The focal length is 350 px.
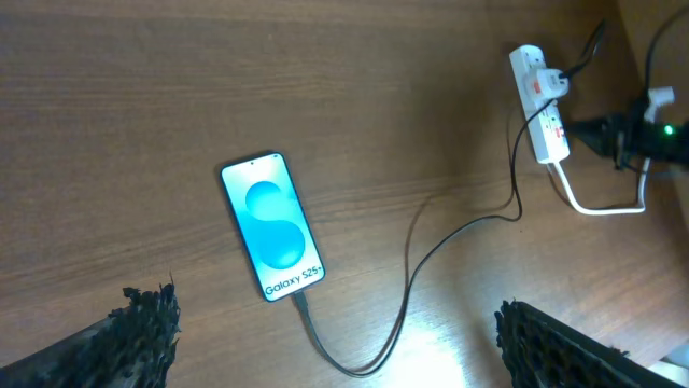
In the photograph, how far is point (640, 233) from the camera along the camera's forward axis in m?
0.699

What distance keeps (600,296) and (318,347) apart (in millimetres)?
533

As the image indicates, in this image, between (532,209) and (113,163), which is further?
(532,209)

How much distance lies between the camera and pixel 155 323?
8.9 centimetres

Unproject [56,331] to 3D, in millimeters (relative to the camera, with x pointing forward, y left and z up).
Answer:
(311, 260, -123)

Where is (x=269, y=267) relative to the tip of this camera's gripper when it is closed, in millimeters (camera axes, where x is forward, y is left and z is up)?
(293, 83, -47)

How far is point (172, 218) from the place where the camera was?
1.197 feet

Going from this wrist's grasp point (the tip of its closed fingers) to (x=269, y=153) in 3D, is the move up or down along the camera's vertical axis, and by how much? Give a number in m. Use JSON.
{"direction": "up", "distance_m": 0.083}

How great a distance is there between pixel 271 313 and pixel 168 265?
0.393ft

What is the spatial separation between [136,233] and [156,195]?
0.139 feet

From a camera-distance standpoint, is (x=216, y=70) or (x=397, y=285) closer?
(x=216, y=70)

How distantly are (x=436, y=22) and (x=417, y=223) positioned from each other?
1.102 ft

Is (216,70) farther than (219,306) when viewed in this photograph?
Yes

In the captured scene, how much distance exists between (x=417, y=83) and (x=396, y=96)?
47mm

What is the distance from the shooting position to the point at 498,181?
0.560m

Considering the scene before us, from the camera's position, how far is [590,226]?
2.089 ft

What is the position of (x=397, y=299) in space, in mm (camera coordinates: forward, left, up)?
(453, -68, -135)

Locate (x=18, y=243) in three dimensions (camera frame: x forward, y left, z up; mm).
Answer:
(312, 294, -43)

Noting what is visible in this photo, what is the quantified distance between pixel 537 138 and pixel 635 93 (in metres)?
0.397

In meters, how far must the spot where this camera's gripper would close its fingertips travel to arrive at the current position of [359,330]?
0.356

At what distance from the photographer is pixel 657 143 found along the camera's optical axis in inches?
20.57

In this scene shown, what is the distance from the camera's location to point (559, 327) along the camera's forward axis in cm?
7.8

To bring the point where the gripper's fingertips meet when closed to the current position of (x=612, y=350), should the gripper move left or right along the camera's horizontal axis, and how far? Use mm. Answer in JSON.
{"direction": "right", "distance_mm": 54}

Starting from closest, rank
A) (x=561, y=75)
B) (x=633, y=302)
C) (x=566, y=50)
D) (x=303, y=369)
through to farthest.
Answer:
(x=303, y=369)
(x=561, y=75)
(x=633, y=302)
(x=566, y=50)

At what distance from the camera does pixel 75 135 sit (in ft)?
1.125

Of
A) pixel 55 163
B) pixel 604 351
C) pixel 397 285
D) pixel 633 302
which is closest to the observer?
pixel 604 351

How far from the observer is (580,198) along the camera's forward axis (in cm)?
63.8
